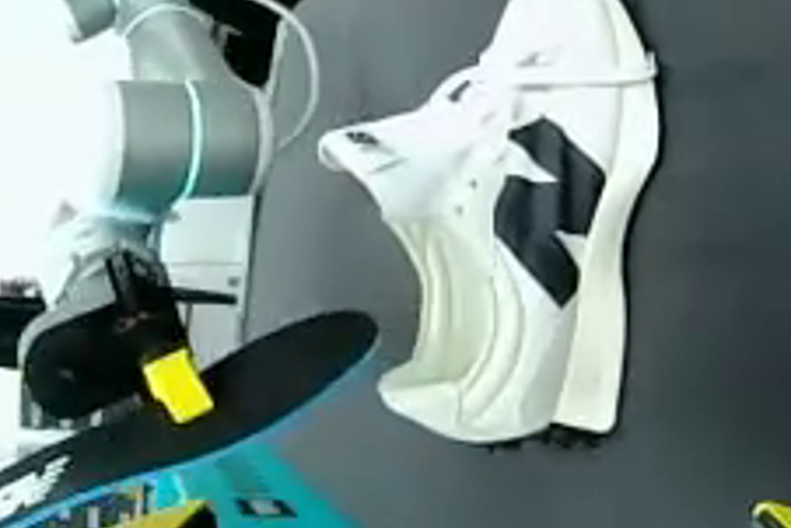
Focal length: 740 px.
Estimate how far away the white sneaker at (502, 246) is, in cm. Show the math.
True span ≈ 21.0 cm
Edges: (481, 58), (523, 433)
Apparent span = √((523 − 481)² + (433 − 58)²) = 377 px
Depth = focal length × true span / apparent span = 740 × 21.0 / 377 = 41.2 cm
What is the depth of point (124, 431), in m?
0.346
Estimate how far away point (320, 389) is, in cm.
35.9
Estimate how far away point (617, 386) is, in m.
0.398
